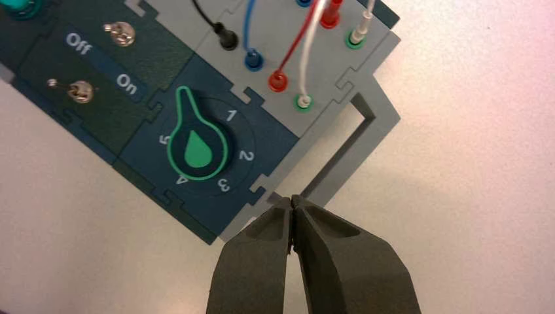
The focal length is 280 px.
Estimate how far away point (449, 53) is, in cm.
27.5
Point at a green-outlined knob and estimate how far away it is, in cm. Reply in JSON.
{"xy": [197, 144], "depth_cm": 19.3}
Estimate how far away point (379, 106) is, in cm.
20.2
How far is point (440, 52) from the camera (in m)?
0.28
